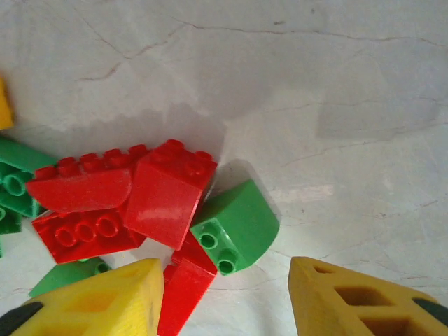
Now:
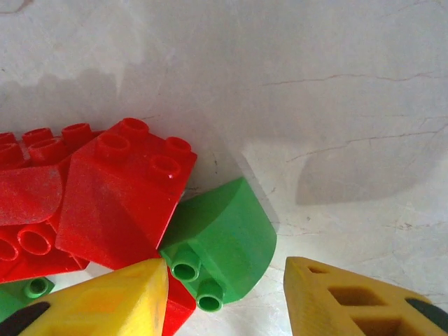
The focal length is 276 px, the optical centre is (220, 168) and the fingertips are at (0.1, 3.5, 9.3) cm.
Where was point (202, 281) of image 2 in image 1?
[220, 250]
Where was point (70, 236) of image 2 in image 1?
[134, 217]
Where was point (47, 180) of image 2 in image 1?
[122, 178]
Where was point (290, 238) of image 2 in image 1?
[290, 227]
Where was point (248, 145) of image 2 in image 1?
[253, 155]
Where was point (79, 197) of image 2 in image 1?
[141, 189]
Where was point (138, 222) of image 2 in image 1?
[178, 206]
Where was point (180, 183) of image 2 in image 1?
[205, 179]
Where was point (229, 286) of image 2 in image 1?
[240, 255]
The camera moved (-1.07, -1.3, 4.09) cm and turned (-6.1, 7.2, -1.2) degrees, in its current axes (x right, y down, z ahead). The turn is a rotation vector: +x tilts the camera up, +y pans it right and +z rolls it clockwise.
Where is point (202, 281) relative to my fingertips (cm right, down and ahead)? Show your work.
Match in image 1: (220, 250)
Lens distortion: small
Corrected for the turn = (220, 250) rotated by (6.1, -7.2, 1.2) degrees = (184, 219)
Shift in y = 219 - 281 = -62 px
Pixels from centre = 219 - 168 = 51 px
Depth = (focal length * move down - pixels from centre * move ahead) / shift = (276 * (-1.3) - 51 * 4.09) / (-62) = (-358.8 - 208.59) / (-62) = -567.39 / (-62) = 9.2 cm
Right of the camera = (x - centre x) * depth / focal length = (202 - 220) * 9.2 / 276 = -0.6 cm
Down from the camera = (y - centre y) * depth / focal length = (281 - 168) * 9.2 / 276 = 3.8 cm
Offset = (right, down, depth) - fingertips = (-0.6, 3.8, 9.2) - (0.1, 3.5, 9.3) = (-0.7, 0.3, -0.1) cm
Between the fingers? yes
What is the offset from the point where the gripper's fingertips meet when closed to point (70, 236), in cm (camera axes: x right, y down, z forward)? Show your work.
Match in image 1: (134, 217)
Lens distortion: small
Corrected for the turn = (134, 217) rotated by (6.1, -7.2, 1.2) degrees = (95, 187)
Shift in y = 187 - 236 = -49 px
Pixels from centre = 187 - 168 = 19 px
Depth = (focal length * move down - pixels from centre * move ahead) / shift = (276 * (-1.3) - 19 * 4.09) / (-49) = (-358.8 - 77.71) / (-49) = -436.51 / (-49) = 8.9 cm
Right of the camera = (x - centre x) * depth / focal length = (70 - 220) * 8.9 / 276 = -4.8 cm
Down from the camera = (y - centre y) * depth / focal length = (236 - 168) * 8.9 / 276 = 2.2 cm
Offset = (right, down, depth) - fingertips = (-4.8, 2.2, 8.9) - (0.1, 3.5, 9.3) = (-4.9, -1.3, -0.4) cm
Between the fingers? no
